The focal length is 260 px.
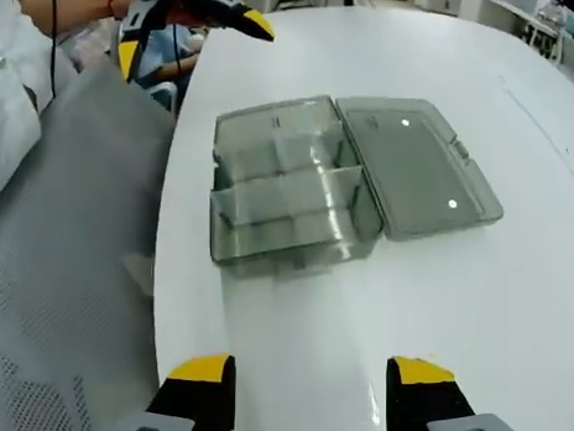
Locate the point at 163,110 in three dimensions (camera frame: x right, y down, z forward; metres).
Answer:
(-0.181, -0.155, 0.331)

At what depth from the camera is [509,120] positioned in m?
0.272

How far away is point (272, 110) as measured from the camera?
0.248 metres

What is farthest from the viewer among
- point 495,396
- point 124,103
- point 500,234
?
point 124,103

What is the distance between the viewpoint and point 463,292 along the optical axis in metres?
0.168

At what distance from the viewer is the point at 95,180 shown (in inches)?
8.93

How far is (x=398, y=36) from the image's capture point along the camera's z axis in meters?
0.442

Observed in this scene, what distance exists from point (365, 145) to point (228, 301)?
0.586 feet

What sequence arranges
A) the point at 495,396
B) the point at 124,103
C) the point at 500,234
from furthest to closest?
1. the point at 124,103
2. the point at 500,234
3. the point at 495,396

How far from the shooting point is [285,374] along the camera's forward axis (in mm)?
160

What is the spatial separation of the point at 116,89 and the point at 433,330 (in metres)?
0.425

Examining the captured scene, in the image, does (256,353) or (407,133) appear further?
(407,133)

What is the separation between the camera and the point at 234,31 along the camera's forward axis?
21.40 inches

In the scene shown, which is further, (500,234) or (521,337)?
(500,234)

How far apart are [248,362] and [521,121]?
489mm

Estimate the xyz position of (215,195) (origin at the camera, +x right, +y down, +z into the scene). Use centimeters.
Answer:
(-5.2, -1.6, 18.7)

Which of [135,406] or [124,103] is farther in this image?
[124,103]

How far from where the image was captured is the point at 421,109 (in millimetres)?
249

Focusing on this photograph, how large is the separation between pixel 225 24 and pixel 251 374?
1.144ft

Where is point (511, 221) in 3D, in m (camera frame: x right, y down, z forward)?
(0.225, -0.001, 0.193)

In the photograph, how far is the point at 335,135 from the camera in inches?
8.71

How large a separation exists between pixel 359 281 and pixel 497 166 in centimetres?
22.4

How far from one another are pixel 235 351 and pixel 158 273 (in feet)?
0.334
